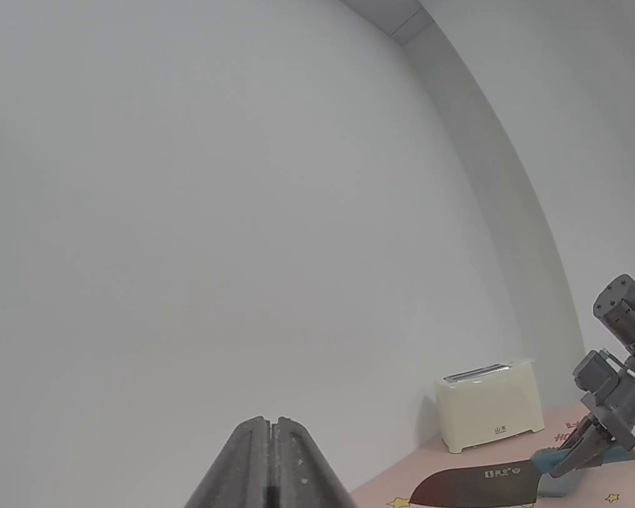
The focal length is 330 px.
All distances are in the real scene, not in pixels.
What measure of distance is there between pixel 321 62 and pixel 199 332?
1111 millimetres

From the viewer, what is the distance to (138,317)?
16.70 inches

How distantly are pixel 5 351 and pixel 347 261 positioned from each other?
0.688 meters

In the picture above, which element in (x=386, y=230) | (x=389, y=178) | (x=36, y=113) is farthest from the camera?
(x=389, y=178)

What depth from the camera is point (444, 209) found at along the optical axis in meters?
1.336

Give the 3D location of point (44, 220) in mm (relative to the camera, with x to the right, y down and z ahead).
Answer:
(-388, -51, 370)

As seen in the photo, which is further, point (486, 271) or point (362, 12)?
point (362, 12)

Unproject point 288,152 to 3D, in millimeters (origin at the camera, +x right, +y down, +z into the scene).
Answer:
(-69, -254, 798)

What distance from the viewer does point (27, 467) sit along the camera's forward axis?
25.1 centimetres

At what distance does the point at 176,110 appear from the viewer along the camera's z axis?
606 millimetres

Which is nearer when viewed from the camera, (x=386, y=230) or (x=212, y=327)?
(x=212, y=327)

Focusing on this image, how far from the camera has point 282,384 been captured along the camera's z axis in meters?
0.550

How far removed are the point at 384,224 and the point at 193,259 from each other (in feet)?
2.003

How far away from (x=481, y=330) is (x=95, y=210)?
1270 mm

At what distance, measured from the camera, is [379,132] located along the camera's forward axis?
1.207m

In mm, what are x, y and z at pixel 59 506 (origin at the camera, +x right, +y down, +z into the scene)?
(-304, 315, 257)

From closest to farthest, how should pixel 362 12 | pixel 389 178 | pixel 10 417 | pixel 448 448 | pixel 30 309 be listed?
pixel 10 417
pixel 30 309
pixel 448 448
pixel 389 178
pixel 362 12

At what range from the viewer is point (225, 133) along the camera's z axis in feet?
2.224

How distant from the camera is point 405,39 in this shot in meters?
2.229

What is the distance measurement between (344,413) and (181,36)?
97.5 centimetres

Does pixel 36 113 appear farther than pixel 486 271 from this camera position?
No

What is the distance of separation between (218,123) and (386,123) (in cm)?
82.6

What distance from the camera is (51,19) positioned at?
0.460 metres
